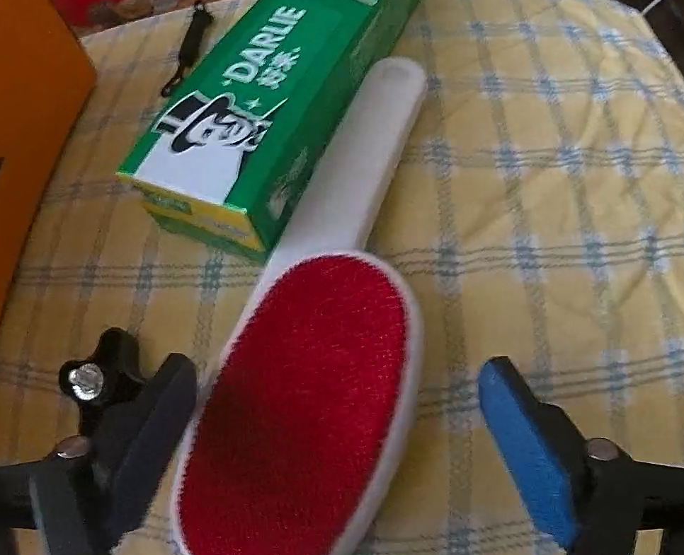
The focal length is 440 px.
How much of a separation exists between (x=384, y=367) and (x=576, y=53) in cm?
19.7

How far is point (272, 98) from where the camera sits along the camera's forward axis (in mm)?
132

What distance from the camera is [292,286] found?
0.407 ft

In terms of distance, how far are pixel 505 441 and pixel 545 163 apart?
0.387 ft

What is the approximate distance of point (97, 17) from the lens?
18.56 inches

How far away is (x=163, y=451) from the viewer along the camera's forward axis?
3.43 inches

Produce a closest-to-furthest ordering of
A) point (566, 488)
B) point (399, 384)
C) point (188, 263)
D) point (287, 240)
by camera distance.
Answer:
1. point (566, 488)
2. point (399, 384)
3. point (287, 240)
4. point (188, 263)

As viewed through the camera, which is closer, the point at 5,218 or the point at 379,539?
the point at 379,539

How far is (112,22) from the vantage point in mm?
486

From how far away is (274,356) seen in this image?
116mm

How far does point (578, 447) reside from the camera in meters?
0.073

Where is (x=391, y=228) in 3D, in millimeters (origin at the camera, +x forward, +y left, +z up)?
(156, -18, 18)

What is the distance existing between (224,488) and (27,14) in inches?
8.75

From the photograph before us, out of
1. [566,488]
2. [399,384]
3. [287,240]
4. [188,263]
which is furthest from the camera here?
[188,263]

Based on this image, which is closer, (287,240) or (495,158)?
(287,240)

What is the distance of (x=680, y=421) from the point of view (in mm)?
113

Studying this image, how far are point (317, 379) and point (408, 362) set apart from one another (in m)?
0.024

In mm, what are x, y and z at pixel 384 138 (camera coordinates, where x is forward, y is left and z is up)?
(149, -15, 50)

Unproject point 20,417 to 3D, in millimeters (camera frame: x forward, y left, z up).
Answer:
(140, 134, -62)

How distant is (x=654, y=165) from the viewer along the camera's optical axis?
15.4cm

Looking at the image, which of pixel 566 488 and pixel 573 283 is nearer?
pixel 566 488

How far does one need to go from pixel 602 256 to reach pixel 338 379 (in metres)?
0.108

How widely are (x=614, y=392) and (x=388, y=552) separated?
8.9 centimetres
